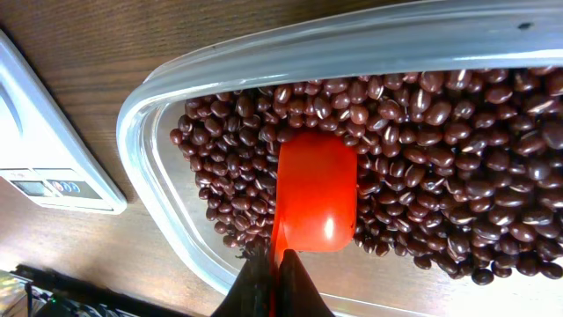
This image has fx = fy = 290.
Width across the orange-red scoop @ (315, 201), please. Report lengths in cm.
2.9 centimeters
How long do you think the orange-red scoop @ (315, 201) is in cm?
4.4 centimeters
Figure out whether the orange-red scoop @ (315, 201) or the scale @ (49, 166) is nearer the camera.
The orange-red scoop
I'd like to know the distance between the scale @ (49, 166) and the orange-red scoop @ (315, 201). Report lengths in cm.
26.4 centimeters
